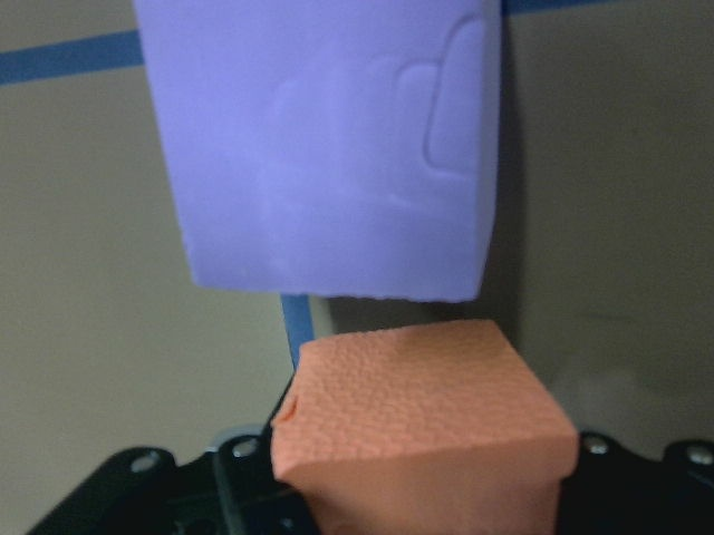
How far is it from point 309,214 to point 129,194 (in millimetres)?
111

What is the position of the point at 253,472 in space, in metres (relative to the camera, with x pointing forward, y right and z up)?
(0.100, -0.022, -0.040)

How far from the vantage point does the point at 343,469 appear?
3.76 inches

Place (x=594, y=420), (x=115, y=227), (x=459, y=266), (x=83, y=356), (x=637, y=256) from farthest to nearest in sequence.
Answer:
(x=83, y=356)
(x=115, y=227)
(x=594, y=420)
(x=637, y=256)
(x=459, y=266)

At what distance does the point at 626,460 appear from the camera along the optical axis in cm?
10.1

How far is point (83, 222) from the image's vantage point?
0.188 metres

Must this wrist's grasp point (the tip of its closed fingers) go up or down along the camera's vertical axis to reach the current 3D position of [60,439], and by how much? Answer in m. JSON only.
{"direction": "down", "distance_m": 0.042}

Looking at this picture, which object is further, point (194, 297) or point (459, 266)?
point (194, 297)

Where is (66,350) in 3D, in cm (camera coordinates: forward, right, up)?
(21.6, -12.5, -3.5)

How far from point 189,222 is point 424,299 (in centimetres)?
4.7

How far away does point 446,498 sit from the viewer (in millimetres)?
98

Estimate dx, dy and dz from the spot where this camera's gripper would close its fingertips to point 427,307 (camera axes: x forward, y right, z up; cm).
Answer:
(0.4, 0.8, 2.6)

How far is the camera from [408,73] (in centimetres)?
8.1

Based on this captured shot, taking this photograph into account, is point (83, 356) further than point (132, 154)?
Yes

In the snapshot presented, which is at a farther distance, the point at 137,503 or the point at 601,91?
the point at 601,91

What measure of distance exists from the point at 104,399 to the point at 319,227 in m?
0.176

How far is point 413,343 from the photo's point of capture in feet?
0.440

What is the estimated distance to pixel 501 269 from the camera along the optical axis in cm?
15.2

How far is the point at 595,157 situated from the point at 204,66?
0.097m

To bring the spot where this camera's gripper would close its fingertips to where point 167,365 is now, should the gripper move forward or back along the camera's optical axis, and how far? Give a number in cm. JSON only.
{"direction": "forward", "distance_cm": 4.4}

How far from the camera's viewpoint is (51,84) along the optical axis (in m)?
0.170

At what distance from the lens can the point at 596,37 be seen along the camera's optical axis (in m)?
0.124

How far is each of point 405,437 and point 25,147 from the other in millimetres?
170

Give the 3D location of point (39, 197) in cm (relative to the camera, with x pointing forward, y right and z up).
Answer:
(18.9, -11.9, 2.5)

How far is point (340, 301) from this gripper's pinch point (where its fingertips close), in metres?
0.035

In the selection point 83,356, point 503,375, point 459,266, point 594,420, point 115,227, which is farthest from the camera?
point 83,356

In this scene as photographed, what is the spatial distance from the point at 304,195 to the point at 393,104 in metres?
0.022
